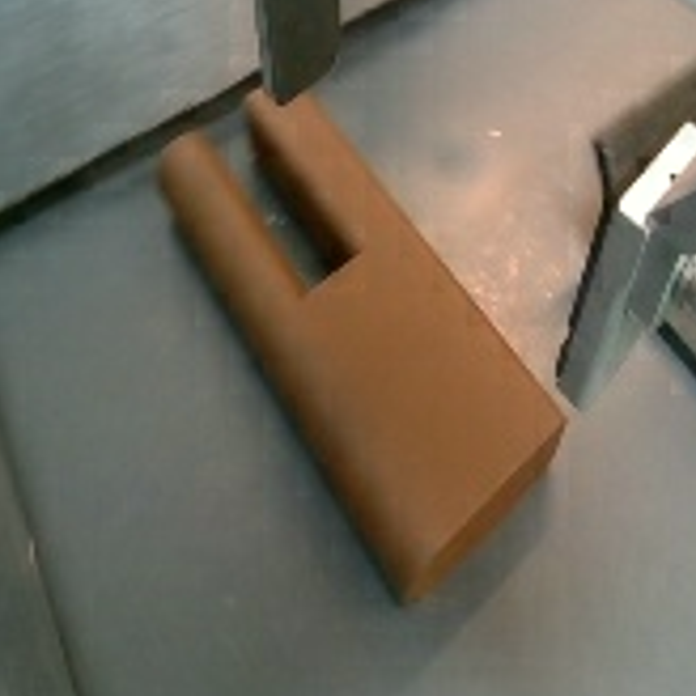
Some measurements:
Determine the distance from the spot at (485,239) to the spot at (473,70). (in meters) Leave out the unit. 0.077
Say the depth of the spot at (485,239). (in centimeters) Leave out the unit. 25.5
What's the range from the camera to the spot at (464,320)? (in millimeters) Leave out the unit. 209
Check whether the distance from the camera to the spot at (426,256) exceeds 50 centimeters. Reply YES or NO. NO
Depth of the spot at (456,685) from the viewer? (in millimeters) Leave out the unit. 185
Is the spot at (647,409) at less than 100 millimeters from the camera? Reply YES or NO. NO
